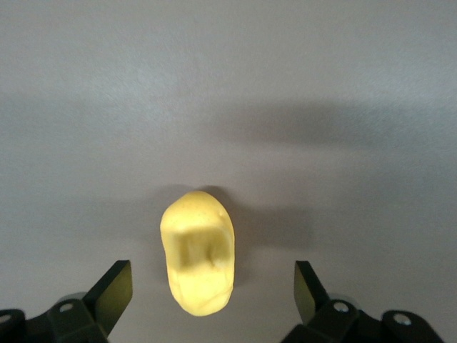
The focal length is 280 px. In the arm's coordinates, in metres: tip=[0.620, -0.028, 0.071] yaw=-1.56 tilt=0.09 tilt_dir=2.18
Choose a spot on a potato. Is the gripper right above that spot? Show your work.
Potato: at (198, 251)
Going straight down, the gripper lands at: (217, 263)
Error right in the image ≈ -0.012 m
Error up in the image ≈ 0.009 m
Image right, in the arm's axes = (cos(yaw), sin(yaw)) = (cos(-1.56), sin(-1.56)) = (0.011, -1.000)
Image up, in the arm's axes = (-sin(yaw), cos(yaw)) = (1.000, 0.011)
Move = error right · image right + error up · image up = -0.012 · (0.011, -1.000) + 0.009 · (1.000, 0.011) = (0.009, 0.012) m
Goal = tip + move = (0.620, -0.028) + (0.009, 0.012) = (0.629, -0.016) m
Distance to move = √(0.009² + 0.012²) = 0.015 m
Lined up (within 0.02 m)? 0.015 < 0.02, so yes
